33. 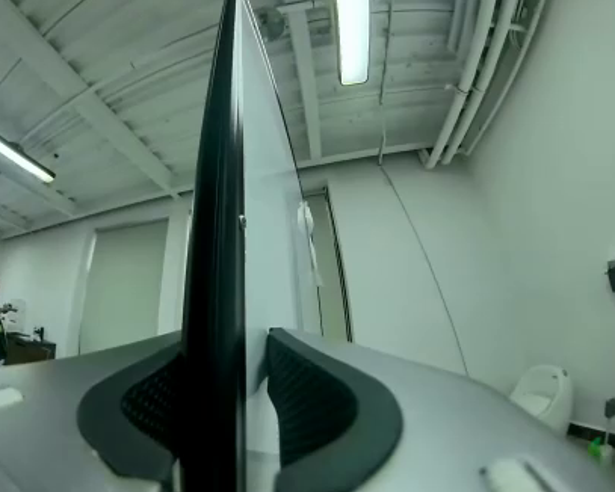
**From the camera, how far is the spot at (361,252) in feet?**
In this image, the depth of the spot at (361,252) is roughly 6.2 ft.

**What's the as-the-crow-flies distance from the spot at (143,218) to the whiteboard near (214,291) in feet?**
The segment joining the spot at (143,218) and the whiteboard near (214,291) has a length of 9.4 ft.

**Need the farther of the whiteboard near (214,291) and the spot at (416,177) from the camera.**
Of the two, the whiteboard near (214,291) and the spot at (416,177), the farther is the spot at (416,177).

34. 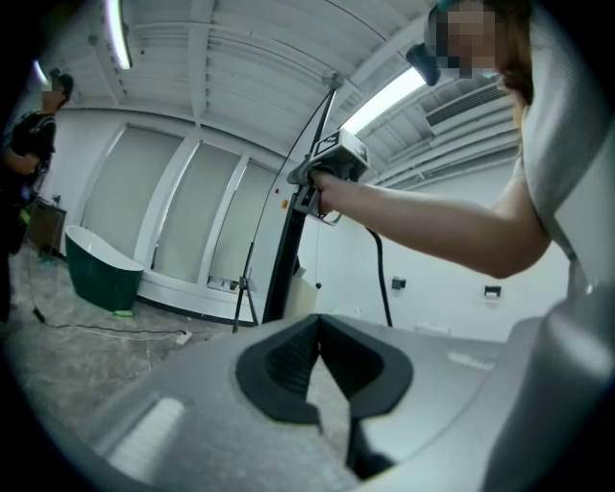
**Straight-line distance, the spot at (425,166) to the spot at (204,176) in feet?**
The distance from the spot at (425,166) to the spot at (204,176) is 9.3 ft.

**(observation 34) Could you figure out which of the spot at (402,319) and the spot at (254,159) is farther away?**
As for the spot at (402,319) and the spot at (254,159), the farther away is the spot at (254,159).

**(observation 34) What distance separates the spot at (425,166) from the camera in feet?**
The spot at (425,166) sits 4.4 ft from the camera.

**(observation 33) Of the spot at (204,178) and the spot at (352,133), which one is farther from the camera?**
Comparing how far the spot at (352,133) and the spot at (204,178) are from the camera, the farther is the spot at (352,133).

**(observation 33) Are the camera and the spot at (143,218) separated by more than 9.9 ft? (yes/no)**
no

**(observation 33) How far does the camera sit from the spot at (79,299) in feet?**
Seen from the camera, the spot at (79,299) lies at a depth of 6.3 ft.

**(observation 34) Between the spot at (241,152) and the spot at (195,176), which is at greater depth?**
Between the spot at (241,152) and the spot at (195,176), the greater distance from the camera belongs to the spot at (241,152).

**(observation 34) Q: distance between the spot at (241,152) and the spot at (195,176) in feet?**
The actual distance between the spot at (241,152) and the spot at (195,176) is close to 2.5 ft.

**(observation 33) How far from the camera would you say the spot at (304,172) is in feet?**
By my estimate, the spot at (304,172) is 7.2 ft from the camera.

